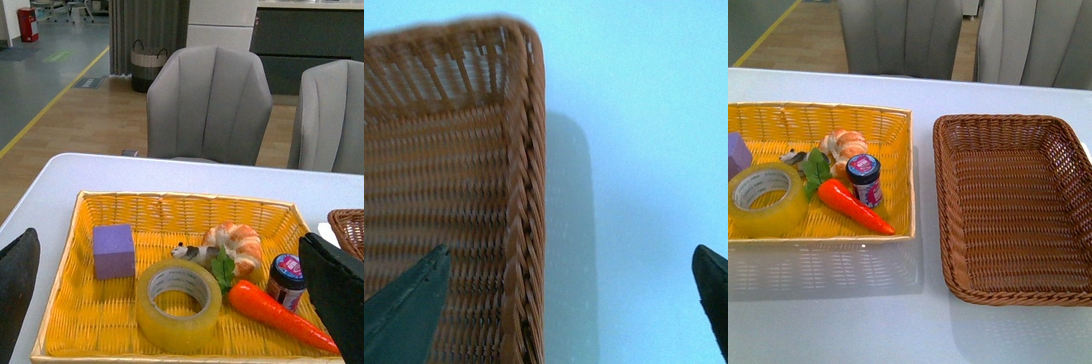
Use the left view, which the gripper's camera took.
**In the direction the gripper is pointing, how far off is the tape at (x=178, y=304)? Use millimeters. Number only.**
228

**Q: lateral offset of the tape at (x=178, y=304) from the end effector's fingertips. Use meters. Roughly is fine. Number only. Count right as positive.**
0.05

